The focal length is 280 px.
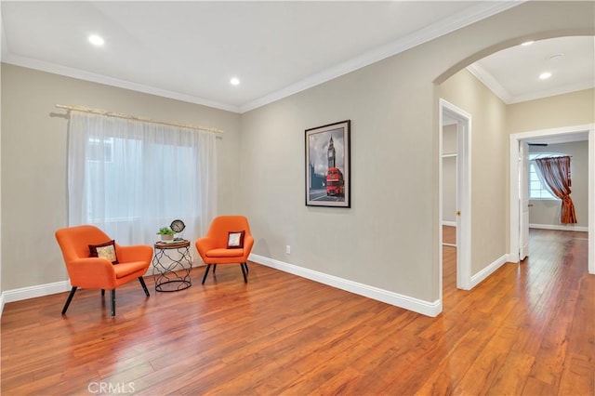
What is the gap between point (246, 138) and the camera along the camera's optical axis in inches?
206

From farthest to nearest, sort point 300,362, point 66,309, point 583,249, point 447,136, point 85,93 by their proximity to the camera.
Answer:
point 447,136 → point 583,249 → point 85,93 → point 66,309 → point 300,362

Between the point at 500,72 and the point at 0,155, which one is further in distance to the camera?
the point at 500,72

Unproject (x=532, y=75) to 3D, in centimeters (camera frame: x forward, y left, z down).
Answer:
(388, -322, -168)

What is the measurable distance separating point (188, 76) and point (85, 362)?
3385 millimetres

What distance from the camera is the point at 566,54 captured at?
130 inches

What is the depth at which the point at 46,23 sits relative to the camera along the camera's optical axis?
265 centimetres

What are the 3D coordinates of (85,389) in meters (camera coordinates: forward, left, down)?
(1.83, 1.37, 1.24)

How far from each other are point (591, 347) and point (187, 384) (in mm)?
3097

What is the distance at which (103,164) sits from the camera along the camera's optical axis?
3809mm

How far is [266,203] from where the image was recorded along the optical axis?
488cm

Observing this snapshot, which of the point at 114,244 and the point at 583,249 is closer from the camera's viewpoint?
the point at 114,244

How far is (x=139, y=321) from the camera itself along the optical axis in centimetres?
279

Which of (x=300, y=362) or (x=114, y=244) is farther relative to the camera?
(x=114, y=244)

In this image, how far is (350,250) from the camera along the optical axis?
3.55 metres

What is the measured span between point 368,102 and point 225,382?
305 centimetres

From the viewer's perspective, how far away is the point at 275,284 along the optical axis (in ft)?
12.7

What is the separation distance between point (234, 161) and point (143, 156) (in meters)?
1.58

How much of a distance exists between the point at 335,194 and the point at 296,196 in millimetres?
799

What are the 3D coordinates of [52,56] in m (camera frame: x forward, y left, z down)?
(3.27, 2.83, -1.64)

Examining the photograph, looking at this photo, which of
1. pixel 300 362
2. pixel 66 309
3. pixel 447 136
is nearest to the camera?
pixel 300 362

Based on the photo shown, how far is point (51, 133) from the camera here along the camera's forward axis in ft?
11.5

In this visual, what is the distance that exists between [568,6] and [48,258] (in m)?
5.62
